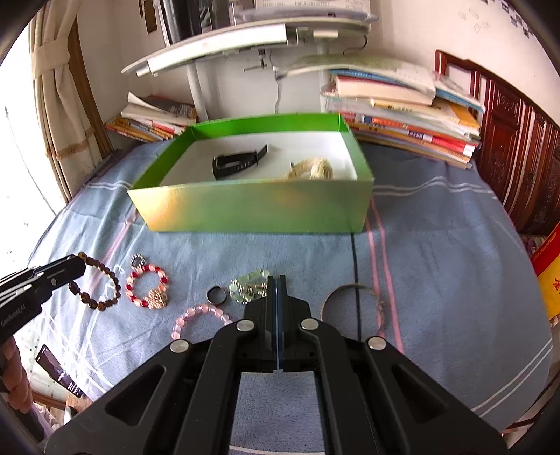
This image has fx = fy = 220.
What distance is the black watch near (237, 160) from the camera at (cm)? Approximately 34.6 centimetres
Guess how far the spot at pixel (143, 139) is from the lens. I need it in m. Approximately 0.519 metres
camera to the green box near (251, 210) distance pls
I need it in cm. Approximately 22.0 centimetres
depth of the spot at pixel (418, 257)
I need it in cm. Approximately 19.9 centimetres
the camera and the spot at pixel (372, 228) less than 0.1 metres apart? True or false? False
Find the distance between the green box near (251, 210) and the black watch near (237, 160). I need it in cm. Approximately 16.2 centimetres
